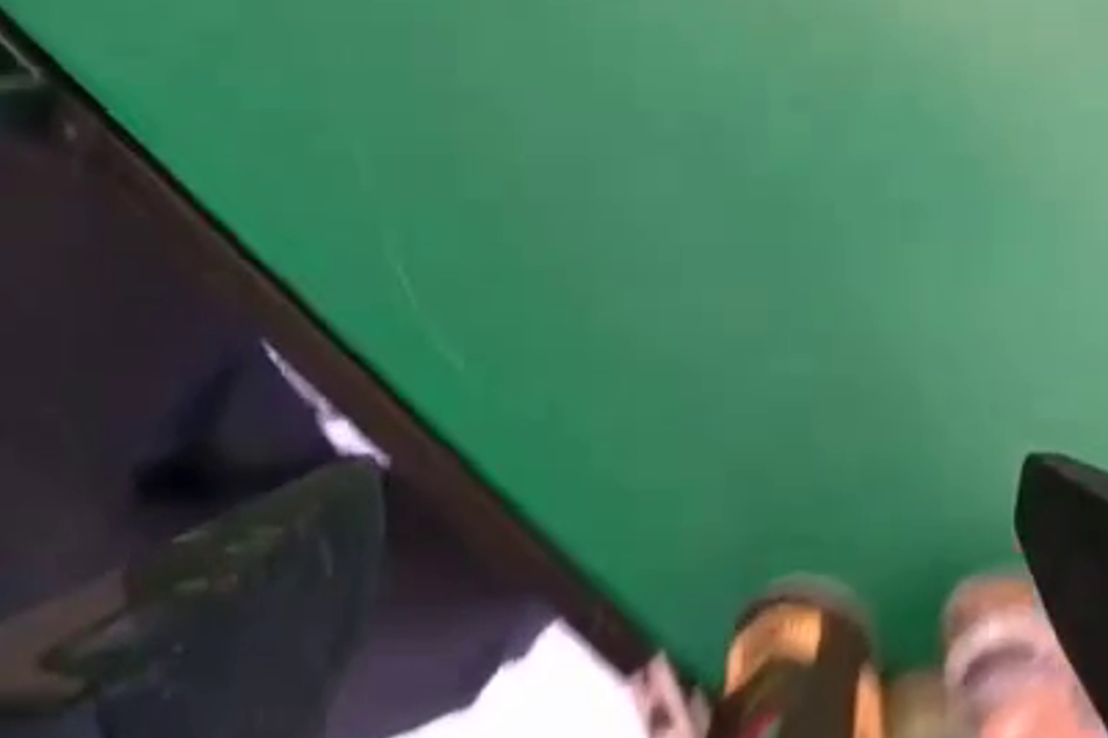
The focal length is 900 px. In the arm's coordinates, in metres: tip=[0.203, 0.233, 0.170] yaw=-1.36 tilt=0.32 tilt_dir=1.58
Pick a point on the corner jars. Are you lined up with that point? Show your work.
Corner jars: pixel (780, 673)
Going straight down, the gripper lands at: (849, 239)
Error right in the image ≈ -0.005 m
Error up in the image ≈ -0.110 m
Image right, in the arm's axes = (cos(yaw), sin(yaw)) = (cos(-1.36), sin(-1.36)) = (0.209, -0.978)
Image up, in the arm's axes = (-sin(yaw), cos(yaw)) = (0.978, 0.209)
Move = error right * image right + error up * image up = -0.005 * (0.209, -0.978) + (-0.110) * (0.978, 0.209) = (-0.109, -0.018) m
Goal = tip + move = (0.203, 0.233) + (-0.109, -0.018) = (0.094, 0.215) m
Distance to move = sqrt((-0.109)^2 + (-0.018)^2) = 0.110 m
Lined up (within 0.02 m)? 0.110 >= 0.02, so no
